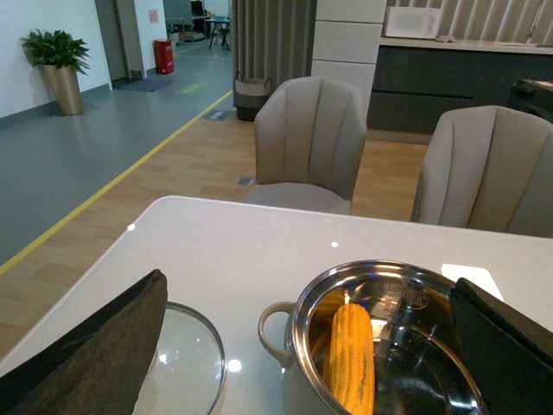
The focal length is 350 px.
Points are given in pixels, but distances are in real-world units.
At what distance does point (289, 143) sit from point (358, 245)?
2.915 ft

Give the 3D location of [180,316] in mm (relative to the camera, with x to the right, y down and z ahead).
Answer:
(-149, 162, 537)

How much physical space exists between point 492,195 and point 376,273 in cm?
89.7

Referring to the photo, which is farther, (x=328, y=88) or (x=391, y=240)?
(x=328, y=88)

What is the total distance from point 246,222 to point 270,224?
0.053m

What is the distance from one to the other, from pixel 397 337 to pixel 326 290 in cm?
12.3

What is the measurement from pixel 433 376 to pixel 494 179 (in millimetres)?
896

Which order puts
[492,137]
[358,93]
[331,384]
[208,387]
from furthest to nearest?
[358,93]
[492,137]
[208,387]
[331,384]

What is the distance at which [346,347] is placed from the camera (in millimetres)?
381

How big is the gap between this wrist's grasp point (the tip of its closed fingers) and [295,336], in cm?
27.4

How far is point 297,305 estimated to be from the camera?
38.5 cm

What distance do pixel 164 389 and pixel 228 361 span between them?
0.088 m

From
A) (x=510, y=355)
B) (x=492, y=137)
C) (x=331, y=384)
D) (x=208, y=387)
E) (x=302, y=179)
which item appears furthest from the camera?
(x=302, y=179)

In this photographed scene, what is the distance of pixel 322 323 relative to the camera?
41.4cm

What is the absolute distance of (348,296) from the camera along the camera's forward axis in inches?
16.99

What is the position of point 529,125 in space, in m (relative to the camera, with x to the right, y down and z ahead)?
(0.735, -0.251, 0.991)

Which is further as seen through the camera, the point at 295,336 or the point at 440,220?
the point at 440,220

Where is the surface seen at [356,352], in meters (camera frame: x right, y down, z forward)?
(0.088, 0.153, 0.376)

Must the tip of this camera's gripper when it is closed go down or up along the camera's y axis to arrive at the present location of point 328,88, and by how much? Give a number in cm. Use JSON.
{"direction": "up", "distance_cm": 51.1}

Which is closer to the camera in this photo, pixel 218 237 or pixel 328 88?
pixel 218 237

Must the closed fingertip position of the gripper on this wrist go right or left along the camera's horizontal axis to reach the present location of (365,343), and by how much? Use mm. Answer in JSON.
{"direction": "right", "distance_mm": 92}

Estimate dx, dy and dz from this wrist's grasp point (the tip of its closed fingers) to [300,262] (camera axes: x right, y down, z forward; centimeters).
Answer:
(3.8, 7.5, 56.7)

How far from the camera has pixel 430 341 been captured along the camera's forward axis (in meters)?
0.423

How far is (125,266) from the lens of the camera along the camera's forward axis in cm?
64.8

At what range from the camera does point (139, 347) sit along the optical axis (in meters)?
0.084

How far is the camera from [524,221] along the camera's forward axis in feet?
3.554

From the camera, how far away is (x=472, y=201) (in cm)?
114.2
